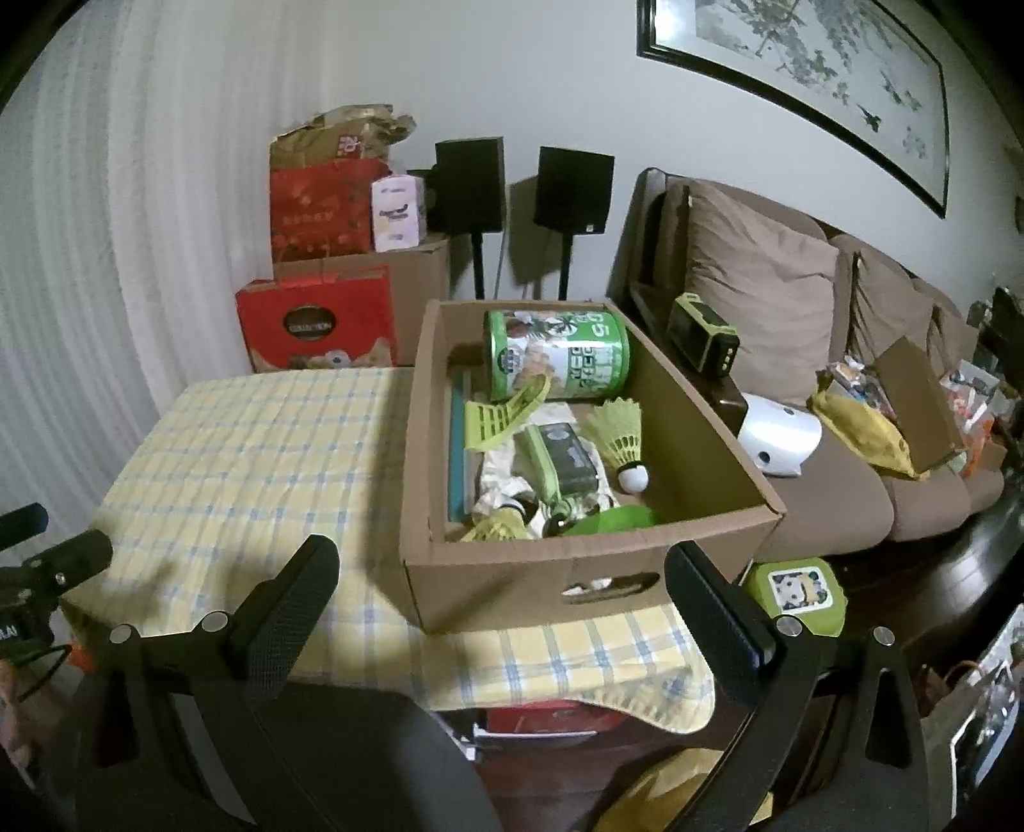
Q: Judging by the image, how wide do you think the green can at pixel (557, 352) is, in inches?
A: 4in
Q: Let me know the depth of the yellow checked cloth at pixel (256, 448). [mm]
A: 367mm
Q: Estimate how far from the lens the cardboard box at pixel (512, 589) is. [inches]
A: 8in
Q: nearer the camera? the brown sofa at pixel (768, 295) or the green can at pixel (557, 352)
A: the green can
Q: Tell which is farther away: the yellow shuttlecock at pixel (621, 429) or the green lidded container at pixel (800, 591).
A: the green lidded container
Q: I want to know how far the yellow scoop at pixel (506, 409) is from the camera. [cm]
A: 40cm
